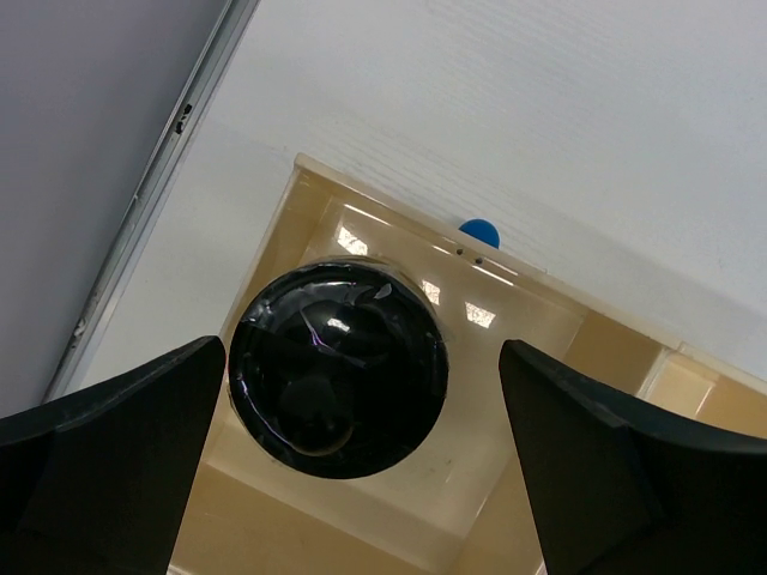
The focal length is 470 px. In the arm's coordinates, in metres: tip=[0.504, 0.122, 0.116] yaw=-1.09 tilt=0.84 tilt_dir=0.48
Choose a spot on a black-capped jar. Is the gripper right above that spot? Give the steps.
Black-capped jar: at (338, 368)
Where the gripper would land: (361, 348)
Error right in the picture ≈ -0.004 m
Error up in the picture ≈ 0.001 m
Picture right, in the arm's axes = (cos(yaw), sin(yaw)) = (cos(-1.09), sin(-1.09)) = (0.462, -0.887)
Picture up, in the arm's axes = (-sin(yaw), cos(yaw)) = (0.887, 0.462)
Move = error right × picture right + error up × picture up = -0.004 × (0.462, -0.887) + 0.001 × (0.887, 0.462) = (-0.001, 0.004) m
Goal = tip + move = (0.504, 0.122) + (-0.001, 0.004) = (0.503, 0.126) m
Length of the move = √((-0.001)² + 0.004²) = 0.004 m
Lined up (within 0.02 m)? 0.004 < 0.02, so yes
